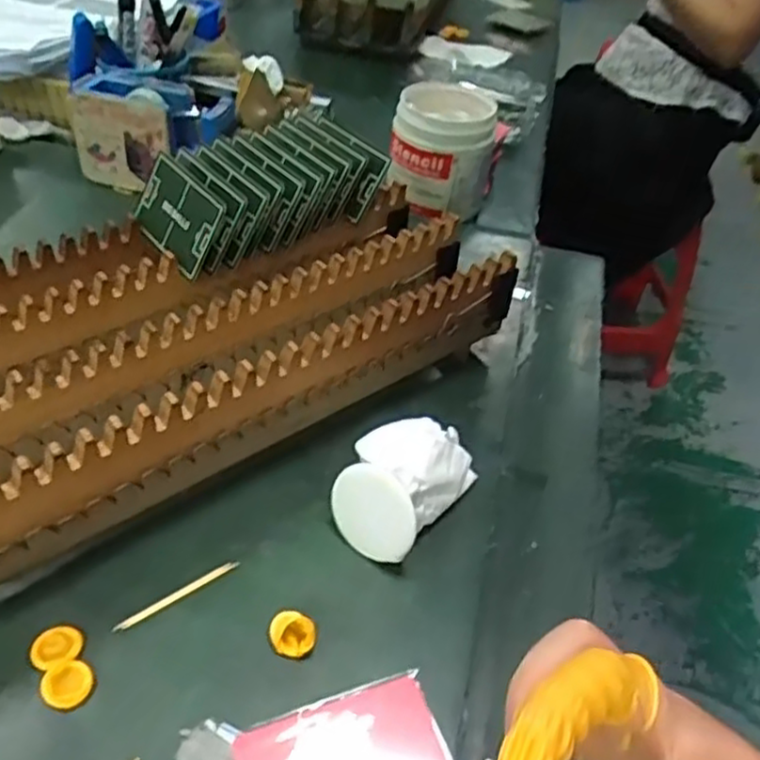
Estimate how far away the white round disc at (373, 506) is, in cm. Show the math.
Endpoints: (373, 464), (374, 561)
Real span ≈ 5.1 cm
Span in the image = √((374 − 373)² + (561 − 464)²) = 97 px
Focal length ≈ 710 px
Depth = focal length × real span ÷ span in the image = 710 × 5.1 ÷ 97 = 37.3 cm
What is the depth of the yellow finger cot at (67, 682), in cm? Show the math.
Endpoints: (39, 684), (95, 684)
Real span ≈ 2.5 cm
Span in the image = 95 − 39 = 56 px
Depth = focal length × real span ÷ span in the image = 710 × 2.5 ÷ 56 = 31.7 cm
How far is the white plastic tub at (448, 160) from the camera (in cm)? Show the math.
Endpoints: (432, 81), (432, 216)
Real span ≈ 12.7 cm
Span in the image = 216 − 81 = 135 px
Depth = focal length × real span ÷ span in the image = 710 × 12.7 ÷ 135 = 66.8 cm
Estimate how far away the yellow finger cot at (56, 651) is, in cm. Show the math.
Endpoints: (28, 657), (84, 634)
Real span ≈ 2.7 cm
Span in the image = √((84 − 28)² + (657 − 634)²) = 61 px
Depth = focal length × real span ÷ span in the image = 710 × 2.7 ÷ 61 = 31.4 cm
